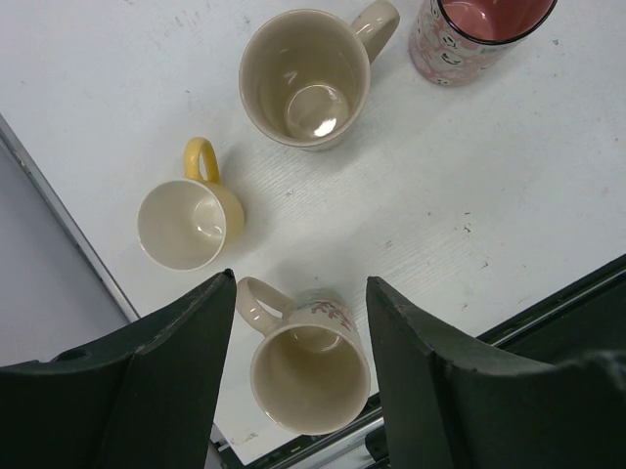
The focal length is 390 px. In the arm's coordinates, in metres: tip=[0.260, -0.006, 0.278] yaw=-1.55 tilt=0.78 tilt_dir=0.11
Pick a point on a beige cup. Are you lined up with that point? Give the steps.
Beige cup: at (309, 370)
Where the gripper would land, going straight down: (331, 228)
Offset right in the picture: about -0.016 m
Offset up in the picture: about -0.133 m
Picture right, in the arm's axes = (cos(yaw), sin(yaw)) = (cos(-1.55), sin(-1.55)) = (0.021, -1.000)
Picture up, in the arm's axes = (-sin(yaw), cos(yaw)) = (1.000, 0.021)
Move = offset right * picture right + offset up * picture up = -0.016 * (0.021, -1.000) + (-0.133) * (1.000, 0.021) = (-0.133, 0.013) m
Goal = tip + move = (0.260, -0.006) + (-0.133, 0.013) = (0.127, 0.007) m
Distance to move = sqrt((-0.133)^2 + 0.013^2) = 0.134 m
Lined up (within 0.02 m)? 0.134 >= 0.02, so no
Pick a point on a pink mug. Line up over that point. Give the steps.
Pink mug: at (460, 36)
Where the gripper would land, going straight down: (331, 228)
Offset right in the picture: about 0.097 m
Offset up in the picture: about 0.150 m
Picture right, in the arm's axes = (cos(yaw), sin(yaw)) = (cos(-1.55), sin(-1.55)) = (0.021, -1.000)
Picture up, in the arm's axes = (-sin(yaw), cos(yaw)) = (1.000, 0.021)
Move = offset right * picture right + offset up * picture up = 0.097 * (0.021, -1.000) + 0.150 * (1.000, 0.021) = (0.152, -0.094) m
Goal = tip + move = (0.260, -0.006) + (0.152, -0.094) = (0.412, -0.100) m
Distance to move = sqrt(0.152^2 + (-0.094)^2) = 0.179 m
Lined up before moving (within 0.02 m)? 0.179 >= 0.02, so no
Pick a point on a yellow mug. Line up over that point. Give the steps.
Yellow mug: at (190, 217)
Where the gripper would land, going straight down: (331, 228)
Offset right in the picture: about -0.143 m
Offset up in the picture: about 0.012 m
Picture right, in the arm's axes = (cos(yaw), sin(yaw)) = (cos(-1.55), sin(-1.55)) = (0.021, -1.000)
Picture up, in the arm's axes = (-sin(yaw), cos(yaw)) = (1.000, 0.021)
Move = offset right * picture right + offset up * picture up = -0.143 * (0.021, -1.000) + 0.012 * (1.000, 0.021) = (0.009, 0.143) m
Goal = tip + move = (0.260, -0.006) + (0.009, 0.143) = (0.269, 0.137) m
Distance to move = sqrt(0.009^2 + 0.143^2) = 0.143 m
Lined up before moving (within 0.02 m)? 0.143 >= 0.02, so no
